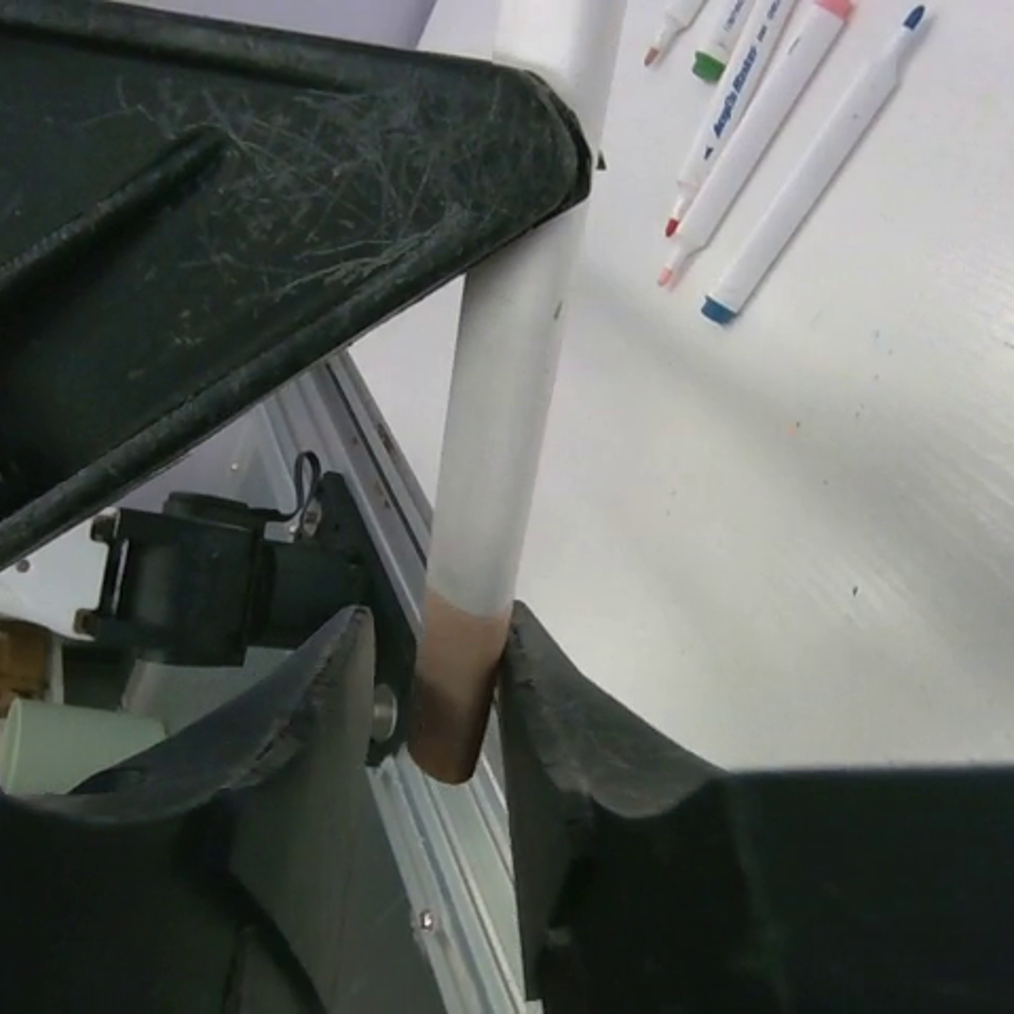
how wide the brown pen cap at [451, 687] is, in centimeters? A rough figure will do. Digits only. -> 1
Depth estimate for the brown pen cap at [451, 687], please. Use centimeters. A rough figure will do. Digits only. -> 12
